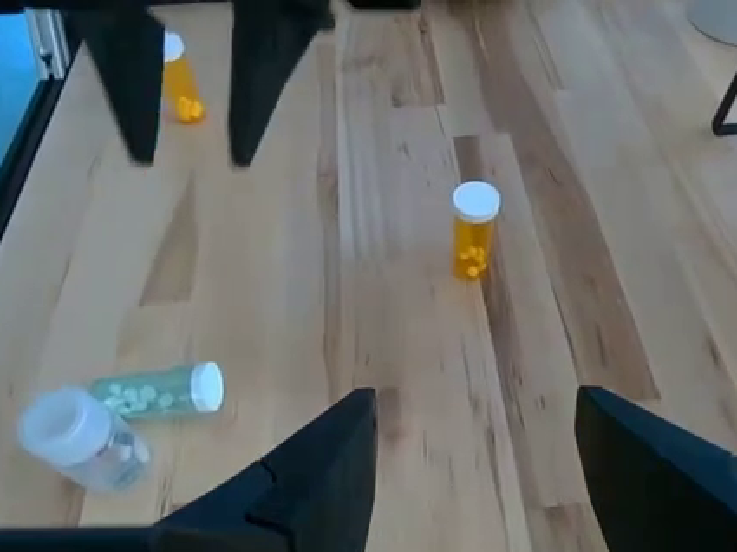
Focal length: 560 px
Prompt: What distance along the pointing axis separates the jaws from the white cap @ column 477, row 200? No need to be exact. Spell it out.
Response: Twenty-two centimetres

